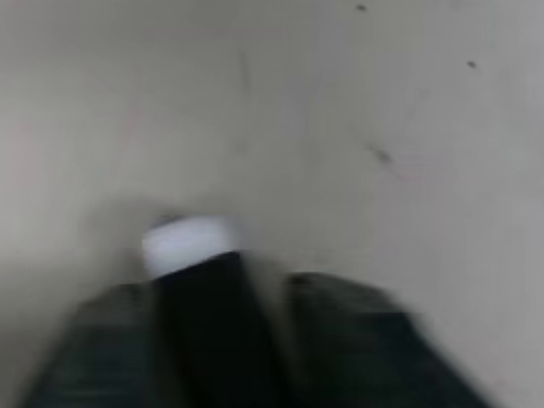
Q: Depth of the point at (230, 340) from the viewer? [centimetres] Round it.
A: 10cm
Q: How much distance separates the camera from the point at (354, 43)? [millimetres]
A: 129mm
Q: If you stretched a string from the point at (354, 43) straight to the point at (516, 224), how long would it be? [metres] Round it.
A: 0.04m
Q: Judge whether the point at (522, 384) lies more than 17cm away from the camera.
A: No
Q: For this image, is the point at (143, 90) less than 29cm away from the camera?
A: Yes
